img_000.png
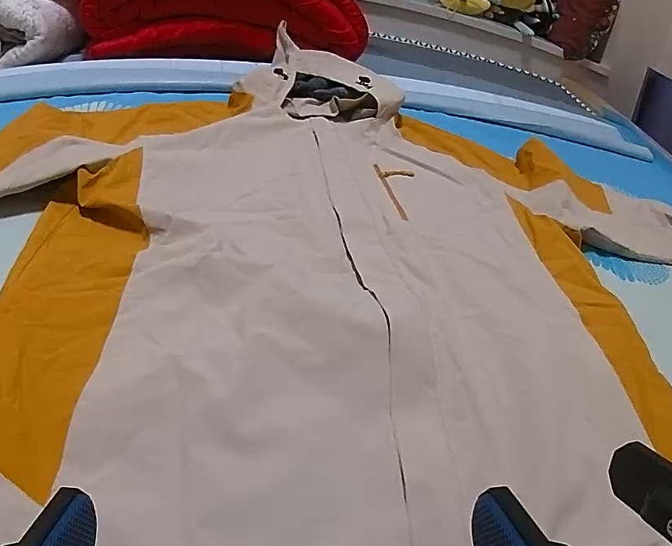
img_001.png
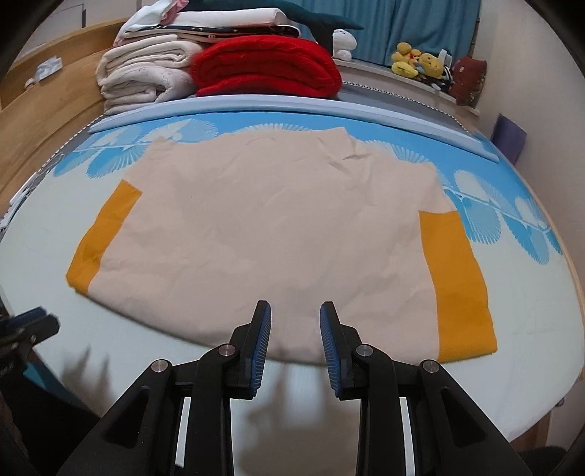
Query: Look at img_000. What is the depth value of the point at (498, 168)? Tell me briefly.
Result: Roughly 72.6 centimeters from the viewpoint.
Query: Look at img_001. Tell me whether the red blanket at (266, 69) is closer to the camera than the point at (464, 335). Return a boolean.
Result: False
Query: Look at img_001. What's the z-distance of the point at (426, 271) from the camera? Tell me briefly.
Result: 26.5 centimeters or so.
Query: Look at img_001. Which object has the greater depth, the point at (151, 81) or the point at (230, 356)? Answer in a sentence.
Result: The point at (151, 81) lies farther out.
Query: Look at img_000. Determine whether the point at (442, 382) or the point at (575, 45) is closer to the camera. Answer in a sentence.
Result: I'd say the point at (442, 382).
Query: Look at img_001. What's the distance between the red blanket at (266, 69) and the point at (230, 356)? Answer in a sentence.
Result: I get 86.2 centimeters.
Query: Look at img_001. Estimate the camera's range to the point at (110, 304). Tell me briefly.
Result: 20.0 centimeters.
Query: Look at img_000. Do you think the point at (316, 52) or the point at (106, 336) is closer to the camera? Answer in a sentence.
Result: That's the point at (106, 336).
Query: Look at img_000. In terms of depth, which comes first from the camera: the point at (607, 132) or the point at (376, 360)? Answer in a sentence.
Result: The nearer one is the point at (376, 360).
